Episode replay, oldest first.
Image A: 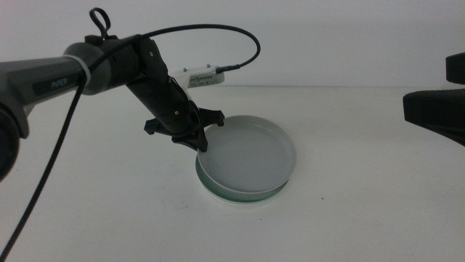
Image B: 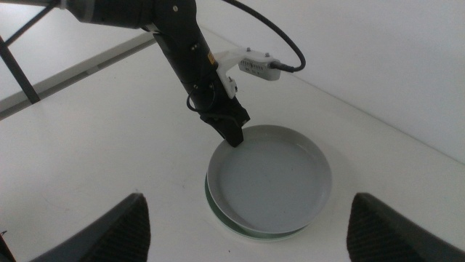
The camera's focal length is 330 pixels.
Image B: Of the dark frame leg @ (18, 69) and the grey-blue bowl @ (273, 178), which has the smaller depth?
grey-blue bowl

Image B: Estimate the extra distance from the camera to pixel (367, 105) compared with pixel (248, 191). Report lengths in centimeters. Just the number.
11

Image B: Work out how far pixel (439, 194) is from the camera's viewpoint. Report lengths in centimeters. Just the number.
53

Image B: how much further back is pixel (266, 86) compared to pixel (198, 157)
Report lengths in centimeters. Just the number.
13

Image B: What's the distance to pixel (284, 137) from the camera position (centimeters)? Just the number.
59

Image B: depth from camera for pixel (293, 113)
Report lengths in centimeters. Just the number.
65

